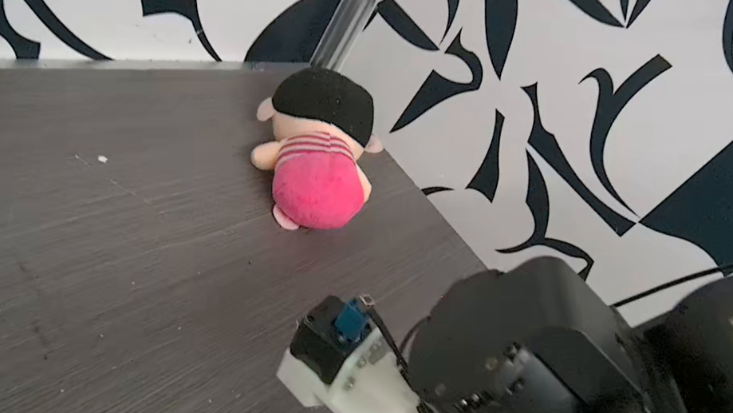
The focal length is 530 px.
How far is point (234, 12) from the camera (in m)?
0.652
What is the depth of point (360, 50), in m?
0.813
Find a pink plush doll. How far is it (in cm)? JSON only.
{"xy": [317, 107], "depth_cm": 56.1}
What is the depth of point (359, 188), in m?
0.545
